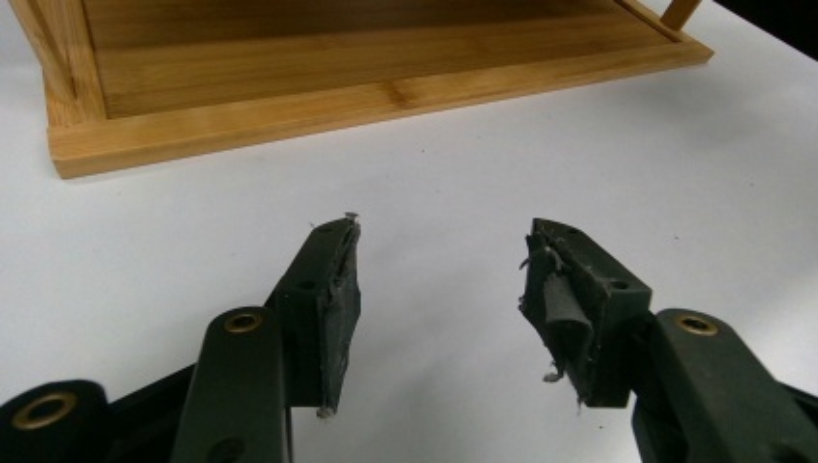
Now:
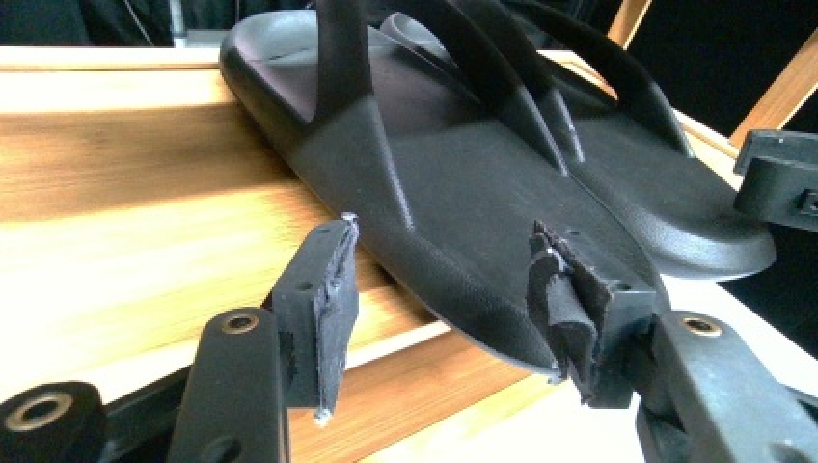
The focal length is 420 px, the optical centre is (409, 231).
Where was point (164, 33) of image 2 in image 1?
out of view
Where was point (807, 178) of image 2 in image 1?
out of view
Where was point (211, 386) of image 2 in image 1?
on the gripper
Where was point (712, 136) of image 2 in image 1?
out of view
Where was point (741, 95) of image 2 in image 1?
out of view
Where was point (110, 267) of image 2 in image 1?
out of view
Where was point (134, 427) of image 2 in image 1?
on the gripper
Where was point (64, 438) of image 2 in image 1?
on the gripper
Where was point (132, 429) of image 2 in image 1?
on the gripper
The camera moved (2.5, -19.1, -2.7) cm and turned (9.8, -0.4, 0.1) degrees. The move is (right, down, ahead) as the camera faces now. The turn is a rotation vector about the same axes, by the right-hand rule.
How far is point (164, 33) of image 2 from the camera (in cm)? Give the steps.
In image 1: out of view, so can't triangulate
Estimated depth ~ 138.1 cm
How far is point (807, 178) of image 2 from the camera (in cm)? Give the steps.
In image 1: out of view, so can't triangulate
Estimated depth ~ 15.2 cm
